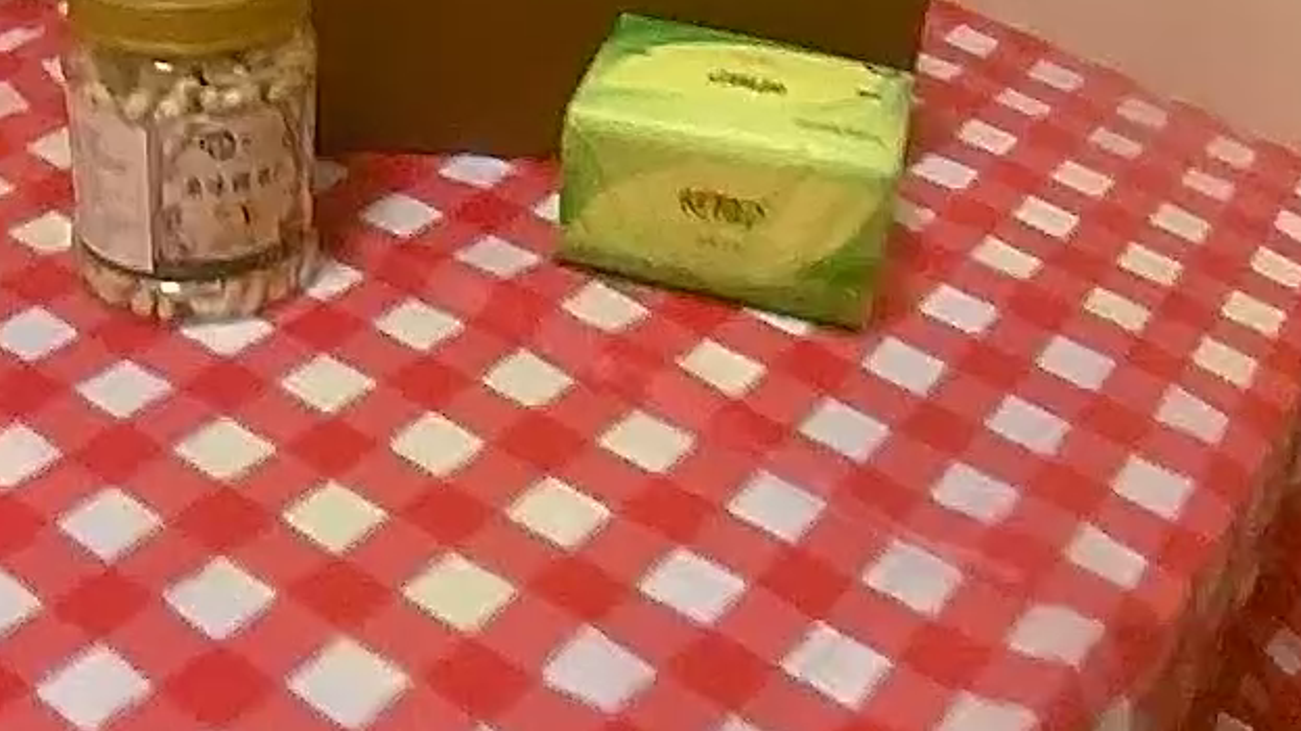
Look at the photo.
Width across the green tissue pack near (713, 161), please. (Unit: cm) Digits only. Answer: 13
Could you estimate how far the gold-lidded jar near (191, 19) is from the camera (cm)? Digits only. Answer: 53
Depth reading at the green tissue pack near (713, 161) (cm)? Digits only. Answer: 58
